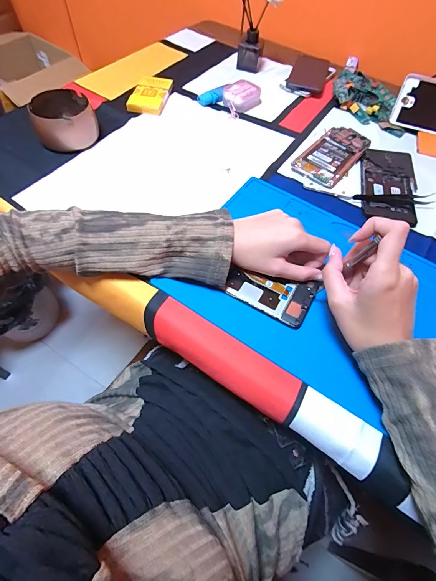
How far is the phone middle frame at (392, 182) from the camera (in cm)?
44.7
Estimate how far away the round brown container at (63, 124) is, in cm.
45.1
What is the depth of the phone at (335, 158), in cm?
47.1
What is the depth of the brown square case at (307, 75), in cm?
59.7
